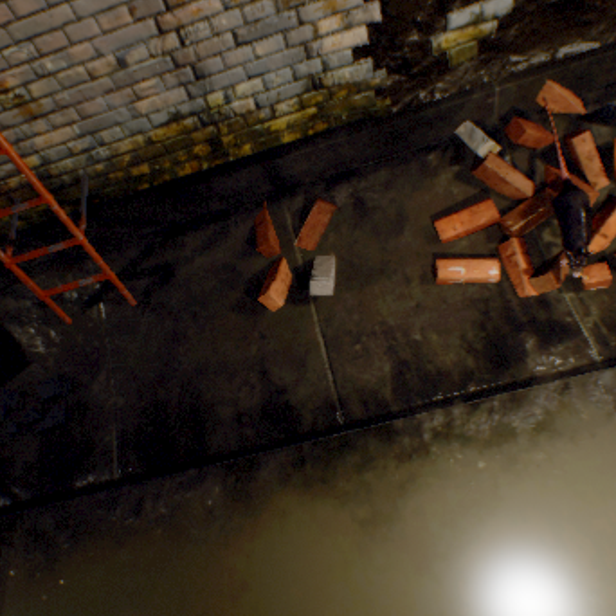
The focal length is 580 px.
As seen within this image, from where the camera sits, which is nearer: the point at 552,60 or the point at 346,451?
the point at 346,451

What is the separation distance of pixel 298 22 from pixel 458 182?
1.24 metres

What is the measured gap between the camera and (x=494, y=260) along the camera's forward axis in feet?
10.4

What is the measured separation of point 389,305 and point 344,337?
30 centimetres

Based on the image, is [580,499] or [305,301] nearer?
[580,499]

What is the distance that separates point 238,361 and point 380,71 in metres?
1.71

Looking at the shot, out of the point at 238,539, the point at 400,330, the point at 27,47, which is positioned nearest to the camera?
the point at 27,47

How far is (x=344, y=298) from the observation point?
3268 mm

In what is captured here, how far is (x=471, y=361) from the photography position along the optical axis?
299 cm

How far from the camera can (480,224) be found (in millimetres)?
3172

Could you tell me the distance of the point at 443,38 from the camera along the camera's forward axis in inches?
116

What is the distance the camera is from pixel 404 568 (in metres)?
2.66

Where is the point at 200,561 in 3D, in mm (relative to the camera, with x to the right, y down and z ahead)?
(-544, 1262, 2828)

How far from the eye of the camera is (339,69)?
2.96 m

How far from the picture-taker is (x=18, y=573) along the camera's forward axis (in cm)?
296

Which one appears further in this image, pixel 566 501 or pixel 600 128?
pixel 600 128

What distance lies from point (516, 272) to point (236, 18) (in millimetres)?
1879

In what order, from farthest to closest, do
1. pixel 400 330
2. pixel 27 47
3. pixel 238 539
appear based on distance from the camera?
pixel 400 330
pixel 238 539
pixel 27 47

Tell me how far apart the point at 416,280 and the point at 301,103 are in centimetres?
114

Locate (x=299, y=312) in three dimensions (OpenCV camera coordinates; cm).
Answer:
(-6, 3, 328)

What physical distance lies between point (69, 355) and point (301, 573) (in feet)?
6.04

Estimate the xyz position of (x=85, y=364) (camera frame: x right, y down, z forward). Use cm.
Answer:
(-135, 34, 336)

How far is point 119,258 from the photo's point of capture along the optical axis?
343 centimetres
